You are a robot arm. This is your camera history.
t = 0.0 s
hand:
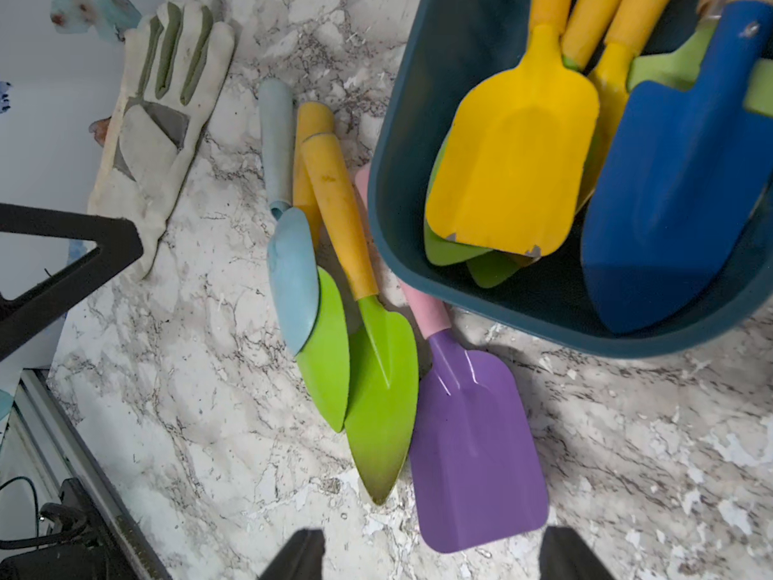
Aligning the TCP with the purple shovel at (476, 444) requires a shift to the right.
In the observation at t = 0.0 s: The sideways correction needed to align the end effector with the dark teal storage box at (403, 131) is 1.0 cm to the left.
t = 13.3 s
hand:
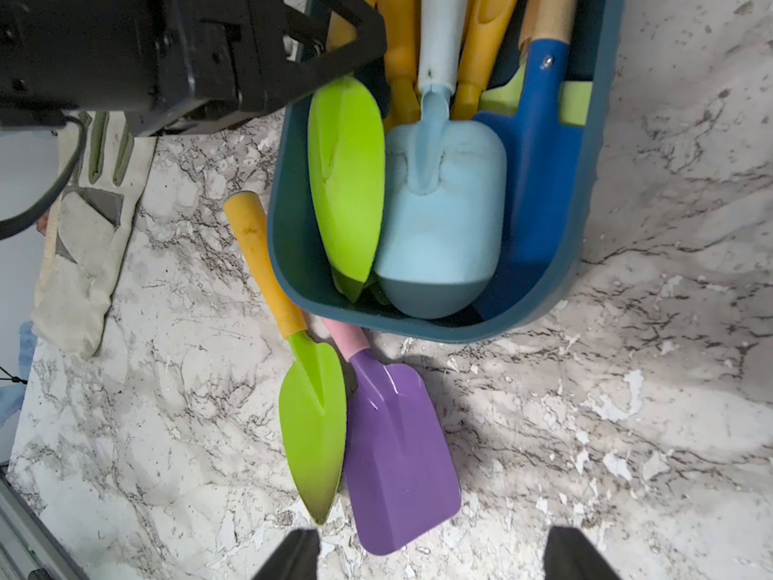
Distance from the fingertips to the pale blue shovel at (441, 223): 14.0 cm.
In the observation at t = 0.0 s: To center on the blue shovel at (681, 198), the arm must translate right.
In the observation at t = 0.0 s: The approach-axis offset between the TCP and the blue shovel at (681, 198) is 11.5 cm.
